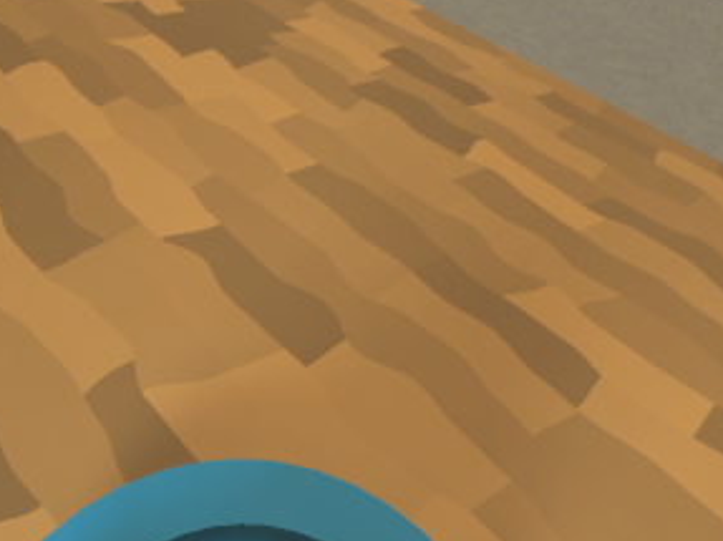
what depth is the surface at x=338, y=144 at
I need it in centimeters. Roughly 33.1 centimeters from the viewpoint.
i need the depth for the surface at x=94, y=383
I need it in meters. I'd estimate 0.197 meters.
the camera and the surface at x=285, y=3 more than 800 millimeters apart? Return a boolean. false
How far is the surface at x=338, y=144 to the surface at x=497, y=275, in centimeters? I get 10.6 centimeters.
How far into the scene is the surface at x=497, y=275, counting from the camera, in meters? About 0.277 meters from the camera.
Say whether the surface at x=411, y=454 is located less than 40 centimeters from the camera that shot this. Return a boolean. true
